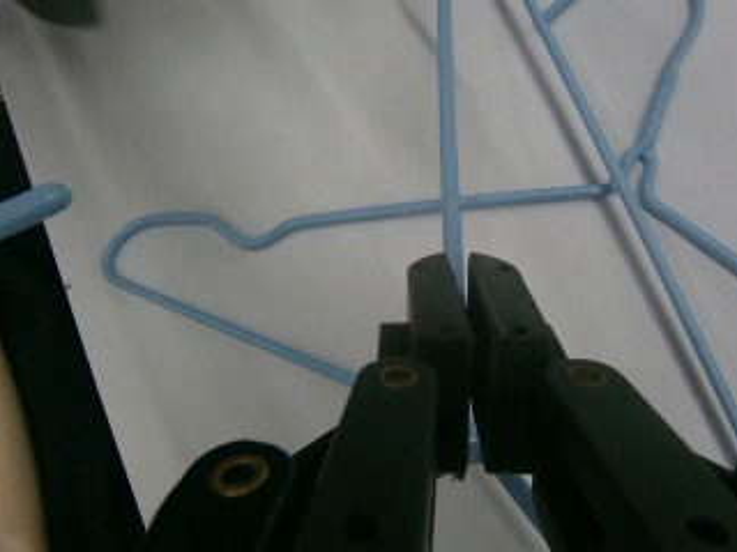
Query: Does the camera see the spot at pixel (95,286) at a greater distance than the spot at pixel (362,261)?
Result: yes
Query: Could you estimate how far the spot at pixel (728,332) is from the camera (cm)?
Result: about 15.8 centimeters
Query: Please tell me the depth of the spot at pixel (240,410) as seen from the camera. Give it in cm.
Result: about 20.4 centimeters
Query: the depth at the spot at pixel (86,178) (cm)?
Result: about 24.9 centimeters
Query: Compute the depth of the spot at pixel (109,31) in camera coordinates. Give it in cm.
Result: about 26.2 centimeters
